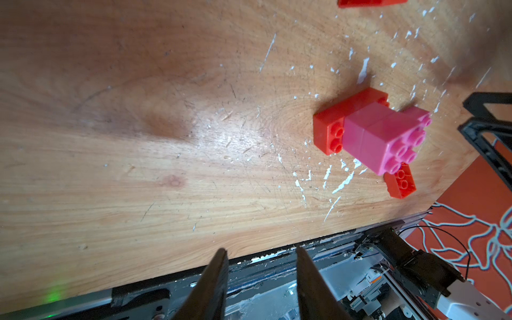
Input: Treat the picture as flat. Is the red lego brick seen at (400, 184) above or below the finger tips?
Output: In the picture, the red lego brick seen at (400, 184) is above the finger tips.
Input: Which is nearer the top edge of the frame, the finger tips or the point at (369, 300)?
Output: The finger tips are closer to the top edge than the point at (369, 300).
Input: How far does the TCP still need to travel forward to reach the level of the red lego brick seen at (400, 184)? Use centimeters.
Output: It's 15.8 cm.
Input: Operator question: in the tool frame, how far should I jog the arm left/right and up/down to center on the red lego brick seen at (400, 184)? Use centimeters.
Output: It's 21.3 cm to the right and 7.1 cm down.
